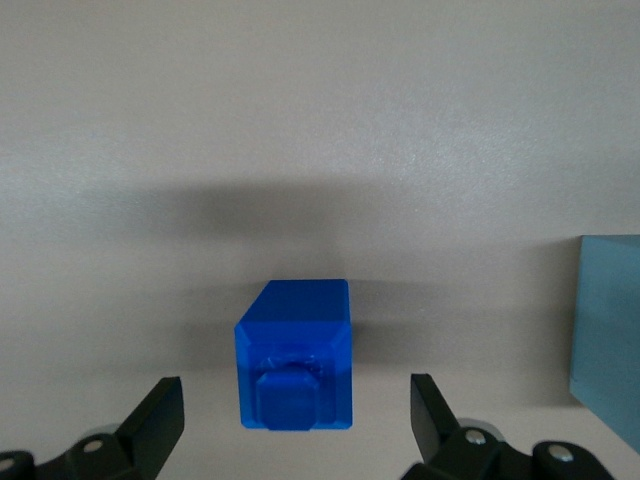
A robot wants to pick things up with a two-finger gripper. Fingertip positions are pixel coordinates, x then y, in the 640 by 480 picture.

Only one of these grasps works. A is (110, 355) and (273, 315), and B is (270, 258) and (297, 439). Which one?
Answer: B

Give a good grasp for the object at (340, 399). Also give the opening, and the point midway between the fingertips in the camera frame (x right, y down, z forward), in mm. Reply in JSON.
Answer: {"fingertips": [[223, 352], [376, 353]], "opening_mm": 68, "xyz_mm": [-11, 50, 171]}

